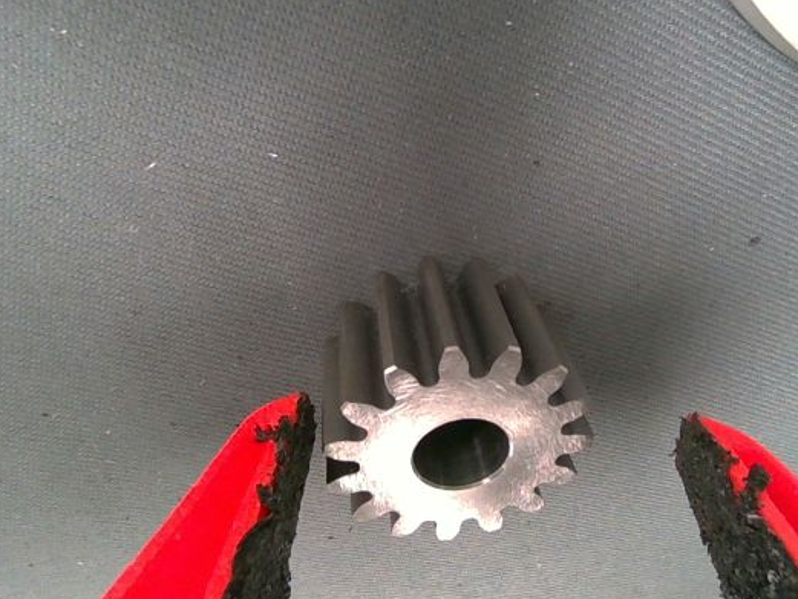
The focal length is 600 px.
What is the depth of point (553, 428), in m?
0.09
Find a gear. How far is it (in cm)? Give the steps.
Pixel: (454, 399)
Endpoints: (325, 399), (585, 399)
Size in pixels = 585 - 325 = 260 px
Real size: about 3.9 cm
Distance from the camera = focal length * real size / size in pixels = 600 * 3.9 / 260 = 9.0 cm
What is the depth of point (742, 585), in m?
0.08
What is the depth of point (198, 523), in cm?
6.7
